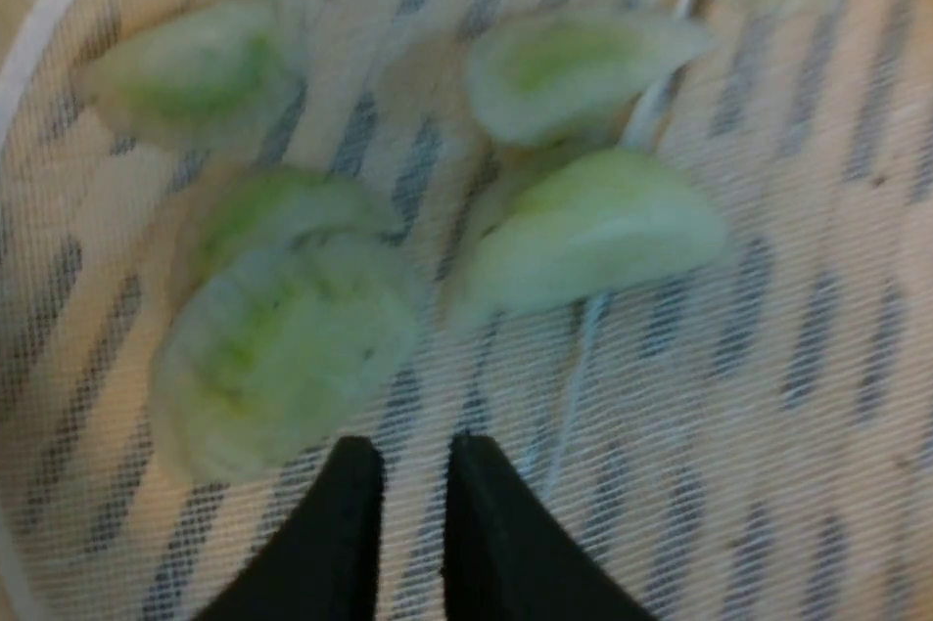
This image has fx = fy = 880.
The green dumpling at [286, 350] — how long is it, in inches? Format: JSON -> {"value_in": 2}
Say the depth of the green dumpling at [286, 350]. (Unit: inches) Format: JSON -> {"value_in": 6}
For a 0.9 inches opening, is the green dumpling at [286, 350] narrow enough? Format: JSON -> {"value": false}
